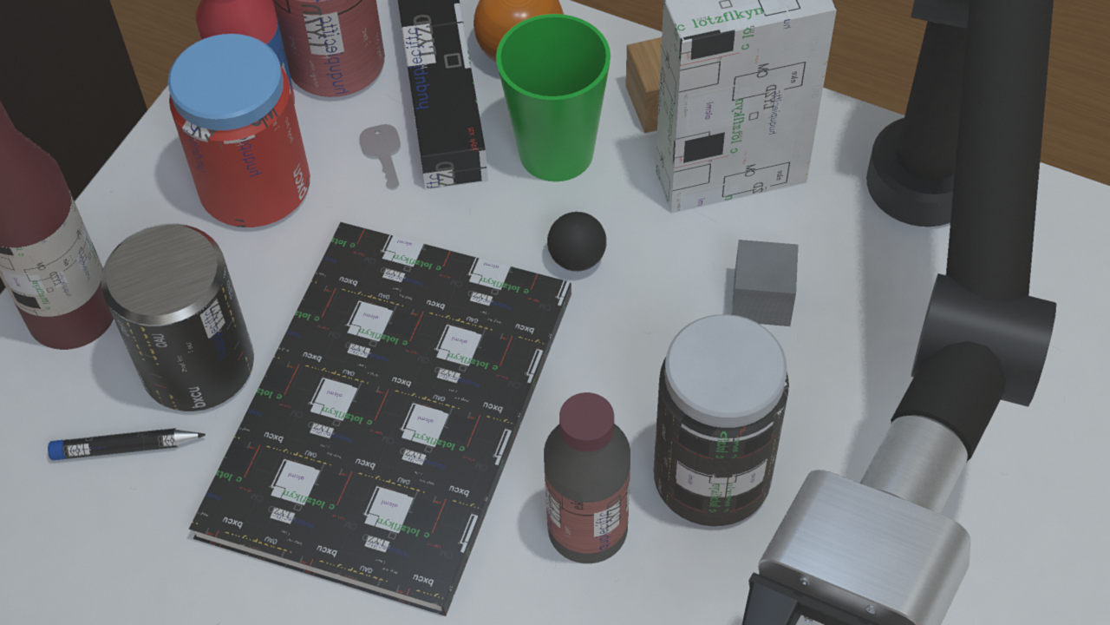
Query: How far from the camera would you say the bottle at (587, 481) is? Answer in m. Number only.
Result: 0.919
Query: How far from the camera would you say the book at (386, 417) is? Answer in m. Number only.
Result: 1.044
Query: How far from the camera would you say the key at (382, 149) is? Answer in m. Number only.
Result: 1.177
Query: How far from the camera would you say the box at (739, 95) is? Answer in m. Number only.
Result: 1.058
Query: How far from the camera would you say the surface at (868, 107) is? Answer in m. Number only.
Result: 1.193
